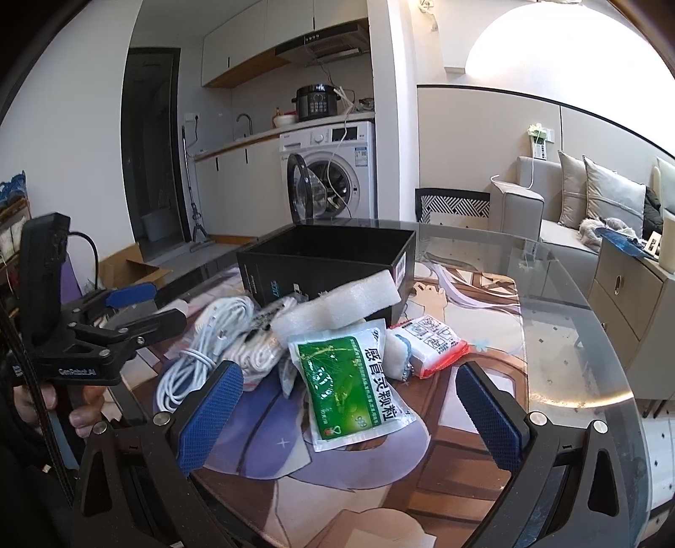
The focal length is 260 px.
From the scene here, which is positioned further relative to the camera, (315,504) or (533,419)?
(315,504)

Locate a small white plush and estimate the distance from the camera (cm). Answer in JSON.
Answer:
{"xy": [399, 354], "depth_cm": 18.1}

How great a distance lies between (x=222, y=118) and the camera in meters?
1.988

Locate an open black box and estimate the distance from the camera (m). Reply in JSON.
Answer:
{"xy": [329, 261], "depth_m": 0.228}

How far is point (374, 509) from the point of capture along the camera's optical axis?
104 mm

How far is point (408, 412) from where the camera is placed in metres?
0.162

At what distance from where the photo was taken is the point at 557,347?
0.660 ft

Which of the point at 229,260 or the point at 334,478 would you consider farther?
the point at 229,260

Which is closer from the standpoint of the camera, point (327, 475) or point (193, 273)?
point (327, 475)

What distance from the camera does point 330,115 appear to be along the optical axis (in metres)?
1.344

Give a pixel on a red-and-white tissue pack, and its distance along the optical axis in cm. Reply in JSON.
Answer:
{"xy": [435, 342], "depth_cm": 19.6}

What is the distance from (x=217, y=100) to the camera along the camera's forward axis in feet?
6.051

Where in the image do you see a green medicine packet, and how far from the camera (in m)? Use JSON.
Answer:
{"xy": [350, 388], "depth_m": 0.156}

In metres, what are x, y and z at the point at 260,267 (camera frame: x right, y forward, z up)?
(-0.096, 0.267, 0.027)

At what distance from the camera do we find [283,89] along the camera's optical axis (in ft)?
5.688

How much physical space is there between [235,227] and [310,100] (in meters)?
1.264

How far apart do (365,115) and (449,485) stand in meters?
1.507

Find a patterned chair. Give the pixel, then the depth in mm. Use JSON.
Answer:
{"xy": [452, 207], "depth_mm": 1648}

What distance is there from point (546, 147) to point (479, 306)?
66.44 inches

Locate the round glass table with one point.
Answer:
(591,380)

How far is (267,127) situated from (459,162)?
1727 mm

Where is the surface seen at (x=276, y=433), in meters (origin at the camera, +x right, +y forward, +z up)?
(-0.051, 0.153, -0.096)

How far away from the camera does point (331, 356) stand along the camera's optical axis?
0.542 feet
